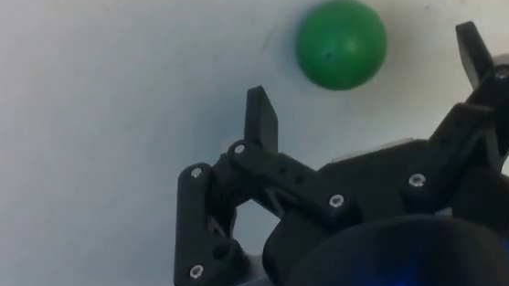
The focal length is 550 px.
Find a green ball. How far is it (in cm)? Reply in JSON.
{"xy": [342, 44], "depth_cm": 24.9}
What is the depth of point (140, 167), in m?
0.346
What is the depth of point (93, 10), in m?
0.276
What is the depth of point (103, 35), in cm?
28.5
